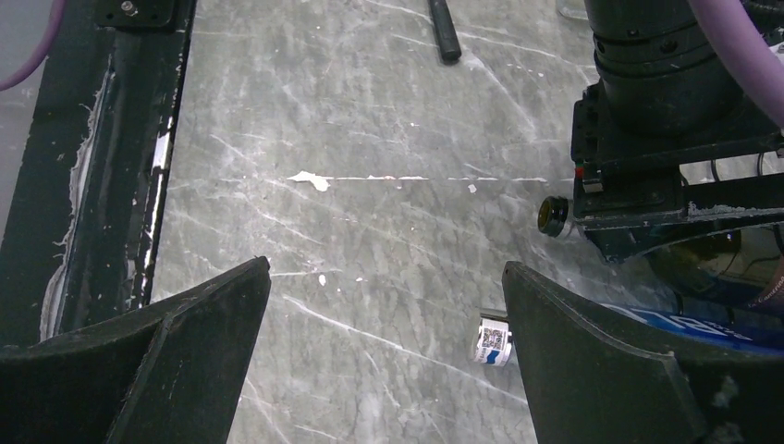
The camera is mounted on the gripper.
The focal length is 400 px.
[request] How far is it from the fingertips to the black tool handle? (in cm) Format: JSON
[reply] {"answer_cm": 27.7}
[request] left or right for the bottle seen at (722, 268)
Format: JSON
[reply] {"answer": "right"}
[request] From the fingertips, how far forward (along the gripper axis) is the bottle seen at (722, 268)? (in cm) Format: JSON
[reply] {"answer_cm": 5.6}
